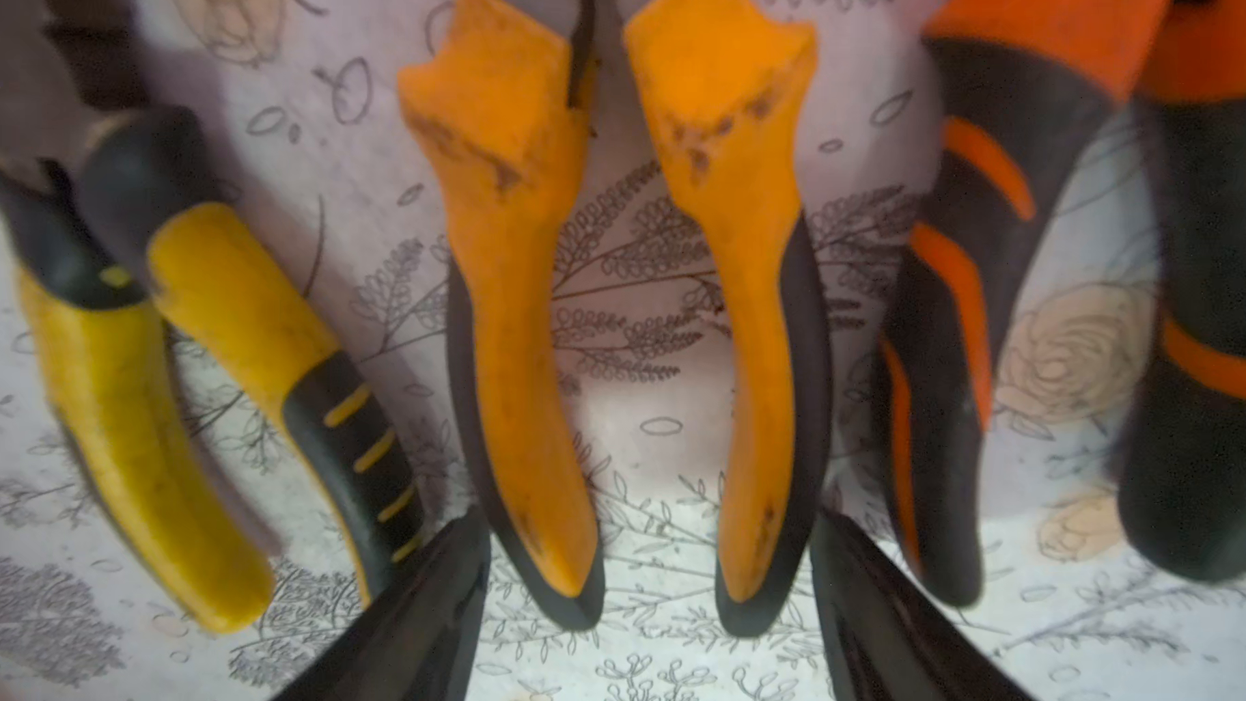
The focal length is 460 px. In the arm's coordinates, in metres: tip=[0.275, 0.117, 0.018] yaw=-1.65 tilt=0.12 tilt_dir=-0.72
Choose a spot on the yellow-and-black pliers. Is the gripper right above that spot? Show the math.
Yellow-and-black pliers: pixel (132, 247)
Spot straight below the gripper: (643, 523)
Offset right in the picture ≈ -0.073 m
Offset up in the picture ≈ 0.062 m
Picture right, in the arm's axes = (cos(yaw), sin(yaw)) = (cos(-1.65), sin(-1.65)) = (-0.079, -0.997)
Picture up, in the arm's axes = (-sin(yaw), cos(yaw)) = (0.997, -0.079)
Move = offset right · picture right + offset up · picture up = -0.073 · (-0.079, -0.997) + 0.062 · (0.997, -0.079) = (0.068, 0.068) m
New position = tip + move = (0.275, 0.117) + (0.068, 0.068) = (0.343, 0.185) m
Length of the move = √(0.068² + 0.068²) = 0.096 m
Lined up (within 0.02 m)? 0.096 ≥ 0.02, so no
